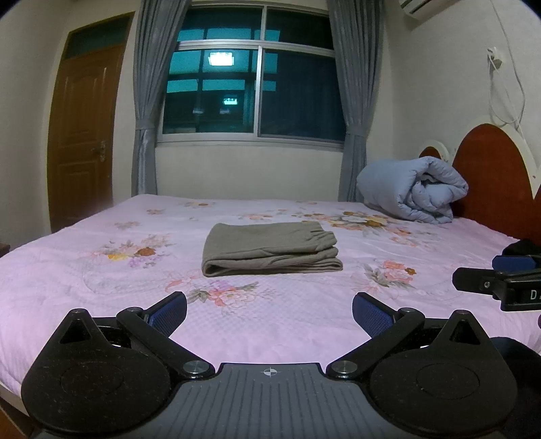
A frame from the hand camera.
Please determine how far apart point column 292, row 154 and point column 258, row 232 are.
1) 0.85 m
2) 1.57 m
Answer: 2
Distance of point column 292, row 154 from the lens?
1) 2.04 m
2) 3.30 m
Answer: 1
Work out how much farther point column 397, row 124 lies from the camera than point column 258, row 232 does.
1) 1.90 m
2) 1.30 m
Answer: 2
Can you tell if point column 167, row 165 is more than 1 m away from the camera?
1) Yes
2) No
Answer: 1
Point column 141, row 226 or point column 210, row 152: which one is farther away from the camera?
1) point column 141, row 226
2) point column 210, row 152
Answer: 2
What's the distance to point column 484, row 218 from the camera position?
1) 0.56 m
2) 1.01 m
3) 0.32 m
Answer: 2
